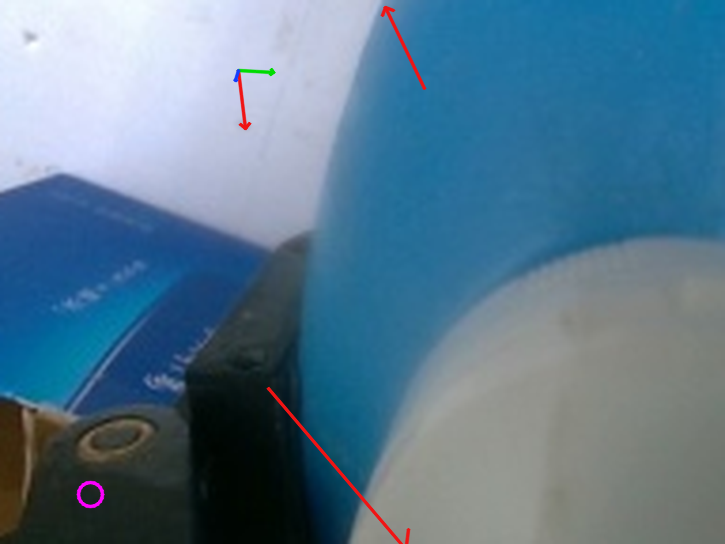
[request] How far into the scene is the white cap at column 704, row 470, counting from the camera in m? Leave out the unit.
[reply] 0.054
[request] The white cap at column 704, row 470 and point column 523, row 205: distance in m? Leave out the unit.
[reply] 0.030
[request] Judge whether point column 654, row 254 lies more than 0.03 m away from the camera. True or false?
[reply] True
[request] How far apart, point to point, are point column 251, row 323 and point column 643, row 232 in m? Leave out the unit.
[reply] 0.048
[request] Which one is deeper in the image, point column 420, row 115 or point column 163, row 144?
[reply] point column 163, row 144
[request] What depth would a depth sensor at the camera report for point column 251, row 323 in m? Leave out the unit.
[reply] 0.099
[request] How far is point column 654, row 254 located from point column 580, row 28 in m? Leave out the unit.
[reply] 0.024
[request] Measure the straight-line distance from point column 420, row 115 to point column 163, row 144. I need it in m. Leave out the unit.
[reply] 0.322
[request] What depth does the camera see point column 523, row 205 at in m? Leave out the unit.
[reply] 0.075
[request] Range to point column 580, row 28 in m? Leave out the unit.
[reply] 0.075
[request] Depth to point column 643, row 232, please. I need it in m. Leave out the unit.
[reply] 0.070
